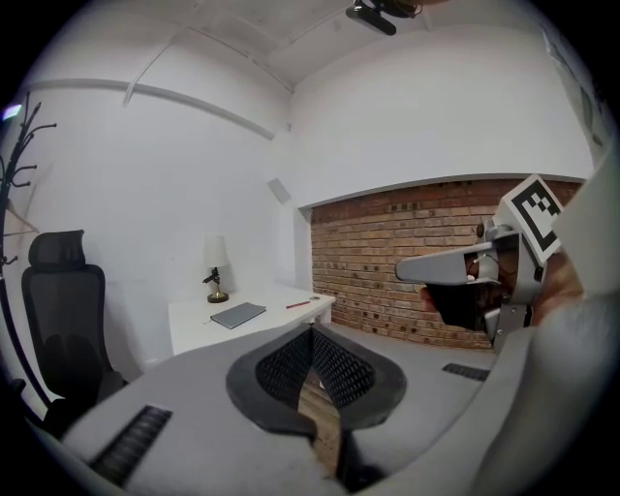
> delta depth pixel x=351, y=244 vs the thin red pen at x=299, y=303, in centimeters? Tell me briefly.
37.7 centimetres behind.
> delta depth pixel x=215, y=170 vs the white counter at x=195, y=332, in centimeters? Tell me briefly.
48.7 centimetres behind.
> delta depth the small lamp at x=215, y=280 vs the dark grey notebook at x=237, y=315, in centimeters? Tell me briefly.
20.4 centimetres behind.
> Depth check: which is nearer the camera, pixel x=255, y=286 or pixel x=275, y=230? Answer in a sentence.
Pretty sure it's pixel x=255, y=286.
